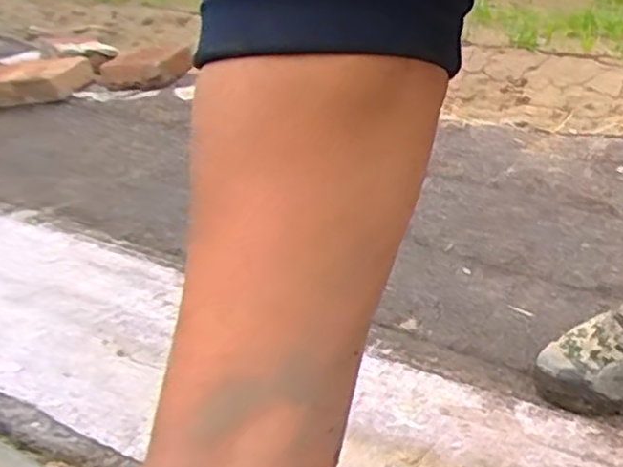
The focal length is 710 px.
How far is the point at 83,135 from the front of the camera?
1.165m

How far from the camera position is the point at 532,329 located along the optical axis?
65.5cm

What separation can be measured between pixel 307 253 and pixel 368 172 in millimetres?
32

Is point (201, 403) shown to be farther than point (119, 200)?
No

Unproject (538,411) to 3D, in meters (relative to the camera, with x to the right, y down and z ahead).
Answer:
(0.181, 0.142, 0.549)

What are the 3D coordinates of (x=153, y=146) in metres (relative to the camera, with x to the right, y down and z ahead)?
(-0.231, -0.130, 1.112)

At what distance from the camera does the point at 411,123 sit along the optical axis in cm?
23.4

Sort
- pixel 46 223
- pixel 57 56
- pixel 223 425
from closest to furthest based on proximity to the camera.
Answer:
pixel 223 425 → pixel 46 223 → pixel 57 56

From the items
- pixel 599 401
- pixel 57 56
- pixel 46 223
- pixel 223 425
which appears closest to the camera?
pixel 223 425

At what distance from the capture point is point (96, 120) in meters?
1.221

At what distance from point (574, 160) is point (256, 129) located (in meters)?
0.801

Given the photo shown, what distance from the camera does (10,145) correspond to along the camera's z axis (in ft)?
3.883

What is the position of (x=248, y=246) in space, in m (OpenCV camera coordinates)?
(-0.018, 0.004, 0.222)

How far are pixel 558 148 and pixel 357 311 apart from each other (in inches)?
33.41

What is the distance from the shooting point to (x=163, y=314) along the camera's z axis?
2.406ft

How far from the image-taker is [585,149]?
0.963m

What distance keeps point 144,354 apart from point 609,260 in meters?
0.474

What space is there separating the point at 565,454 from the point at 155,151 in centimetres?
77.7

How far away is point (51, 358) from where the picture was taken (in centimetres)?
69.4

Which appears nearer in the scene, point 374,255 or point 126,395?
point 374,255

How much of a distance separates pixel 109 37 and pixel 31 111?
808mm

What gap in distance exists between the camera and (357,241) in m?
0.228
